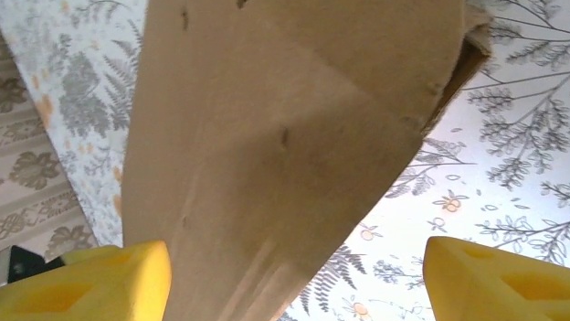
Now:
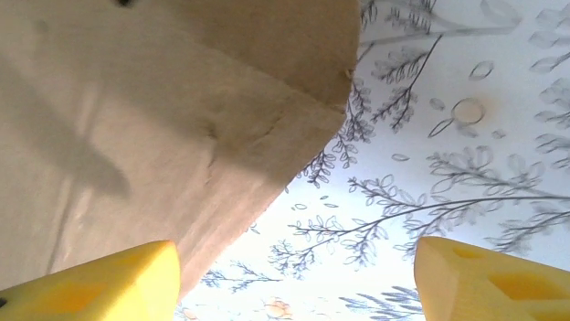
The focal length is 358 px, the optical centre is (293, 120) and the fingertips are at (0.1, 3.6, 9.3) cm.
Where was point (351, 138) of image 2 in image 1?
[546, 148]
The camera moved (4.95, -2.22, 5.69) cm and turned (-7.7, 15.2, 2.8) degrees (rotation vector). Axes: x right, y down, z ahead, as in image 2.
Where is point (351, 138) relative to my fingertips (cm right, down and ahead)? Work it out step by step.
Match in image 1: (546, 148)
Lens distortion: small
Without the rotation = (546, 148) rotated by (7.7, -15.2, -2.8) degrees = (424, 90)
Parallax in x = 424 - 351 = 73 px
Pixels from centre = 424 - 293 = 131 px
Depth = (focal length × move right - pixels from centre × move ahead) / parallax = (358 × 4.95 - 131 × 5.69) / 73 = (1772.1 - 745.39) / 73 = 1026.71 / 73 = 14.1 cm
Right of the camera = (x - centre x) × depth / focal length = (351 - 293) × 14.1 / 358 = 2.3 cm
Down from the camera = (y - centre y) × depth / focal length = (138 - 120) × 14.1 / 358 = 0.7 cm
Offset = (right, down, depth) - fingertips = (2.3, 0.7, 14.1) - (0.1, 3.6, 9.3) = (2.2, -2.9, 4.8) cm
Between the fingers? no
